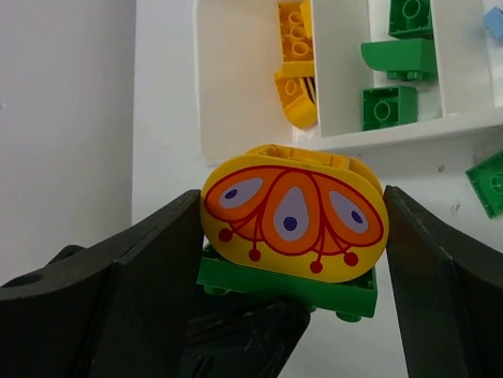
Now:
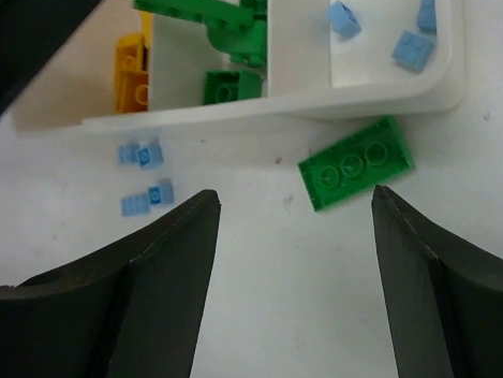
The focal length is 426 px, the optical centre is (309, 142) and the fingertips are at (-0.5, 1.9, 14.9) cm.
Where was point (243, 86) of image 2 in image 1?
[403, 101]
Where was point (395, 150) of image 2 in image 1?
out of view
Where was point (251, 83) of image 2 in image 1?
[409, 97]
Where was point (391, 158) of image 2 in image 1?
out of view
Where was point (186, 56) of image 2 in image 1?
[345, 80]
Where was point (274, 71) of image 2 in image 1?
[445, 87]
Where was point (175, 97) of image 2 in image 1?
[340, 119]
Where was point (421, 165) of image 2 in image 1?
out of view
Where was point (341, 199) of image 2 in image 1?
out of view
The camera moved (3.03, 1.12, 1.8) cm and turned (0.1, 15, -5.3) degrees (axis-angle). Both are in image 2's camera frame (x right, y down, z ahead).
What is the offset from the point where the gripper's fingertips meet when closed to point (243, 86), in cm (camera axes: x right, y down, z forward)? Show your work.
Same point in image 1: (403, 101)
Lens distortion: small
With the camera's turn undone = (403, 101) rotated by (-0.1, -15, 5.3) degrees = (293, 106)
Parallax in x = 293 - 243 = 50 px
Pixels from centre = 293 - 309 = -16 px
Depth = (focal length · move right - pixels from centre · move ahead) / parallax = (426 · 3.03 - (-16) · 1.8) / 50 = (1290.78 - (-28.8)) / 50 = 1319.58 / 50 = 26.4 cm
Right of the camera = (x - centre x) · depth / focal length = (243 - 309) · 26.4 / 426 = -4.1 cm
Down from the camera = (y - centre y) · depth / focal length = (86 - 142) · 26.4 / 426 = -3.5 cm
Offset = (right, down, depth) - fingertips = (-4.1, -3.5, 26.4) - (-0.5, 1.9, 14.9) = (-3.6, -5.4, 11.5) cm
Between the fingers? no
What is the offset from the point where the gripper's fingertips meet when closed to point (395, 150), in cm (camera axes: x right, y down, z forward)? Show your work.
Same point in image 1: out of view, so can't triangulate
Depth by eye ≈ 22.6 cm
Right of the camera = (x - centre x) · depth / focal length = (395 - 309) · 22.6 / 426 = 4.6 cm
Down from the camera = (y - centre y) · depth / focal length = (150 - 142) · 22.6 / 426 = 0.4 cm
Offset = (right, down, depth) - fingertips = (4.6, 0.4, 22.6) - (-0.5, 1.9, 14.9) = (5.1, -1.5, 7.7) cm
Between the fingers? no
